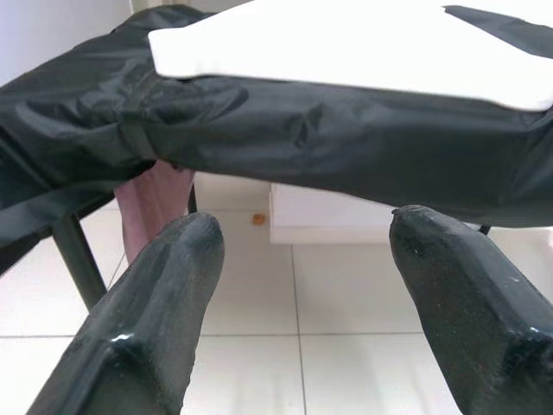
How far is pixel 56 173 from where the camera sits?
1.039 ft

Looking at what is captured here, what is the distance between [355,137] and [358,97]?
0.04m

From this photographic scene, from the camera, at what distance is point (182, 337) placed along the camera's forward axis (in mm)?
70

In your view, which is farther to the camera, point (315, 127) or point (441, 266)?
point (315, 127)

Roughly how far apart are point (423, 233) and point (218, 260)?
54mm

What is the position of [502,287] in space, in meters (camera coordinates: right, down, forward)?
(0.040, 0.015, 0.062)

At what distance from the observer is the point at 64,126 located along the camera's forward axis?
31.2cm

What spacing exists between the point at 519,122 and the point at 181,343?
0.34m

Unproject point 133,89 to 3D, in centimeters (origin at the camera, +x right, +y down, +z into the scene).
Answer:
(-14.0, -11.1, 32.9)

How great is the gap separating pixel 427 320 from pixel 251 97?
25.9 centimetres

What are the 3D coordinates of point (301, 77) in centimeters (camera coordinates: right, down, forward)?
(1.8, -11.7, 31.8)

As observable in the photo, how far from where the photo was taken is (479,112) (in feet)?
1.01

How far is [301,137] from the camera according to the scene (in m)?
0.30

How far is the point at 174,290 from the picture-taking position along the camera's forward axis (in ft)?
0.22

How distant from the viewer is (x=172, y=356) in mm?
65

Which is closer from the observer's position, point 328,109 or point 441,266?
point 441,266

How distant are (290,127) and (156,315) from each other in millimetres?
254

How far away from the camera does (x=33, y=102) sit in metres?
0.31

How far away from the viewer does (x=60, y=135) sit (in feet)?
1.01

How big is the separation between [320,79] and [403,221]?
251mm

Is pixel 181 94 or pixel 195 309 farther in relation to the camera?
pixel 181 94
